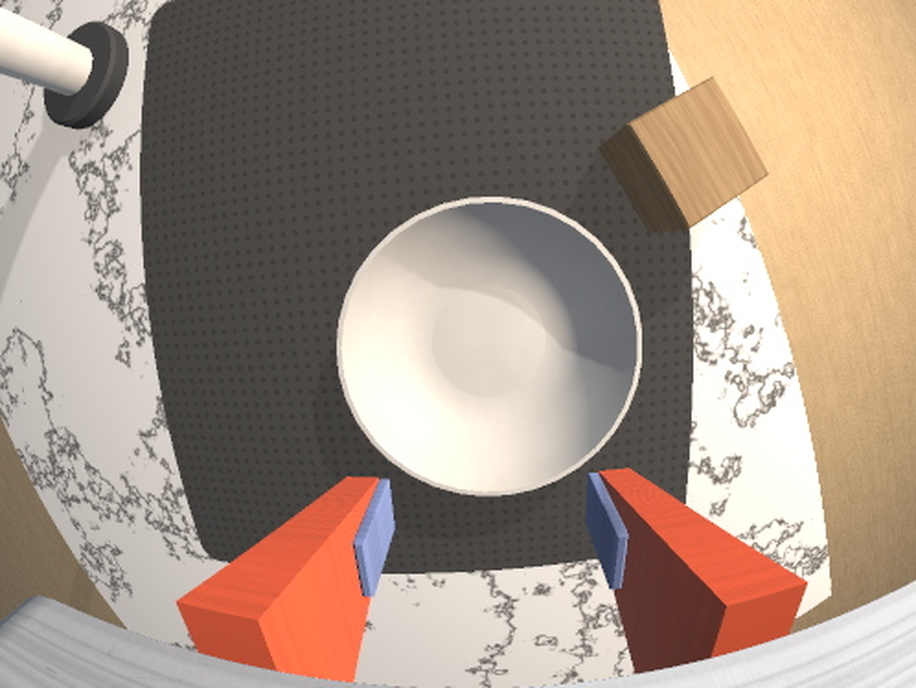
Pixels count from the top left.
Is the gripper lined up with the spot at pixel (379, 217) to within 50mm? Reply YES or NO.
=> NO
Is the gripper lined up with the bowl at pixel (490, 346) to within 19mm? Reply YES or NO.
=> YES
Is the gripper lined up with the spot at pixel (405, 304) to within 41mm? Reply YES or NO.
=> NO
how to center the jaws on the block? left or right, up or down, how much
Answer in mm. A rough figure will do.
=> 105 to the right / 101 up
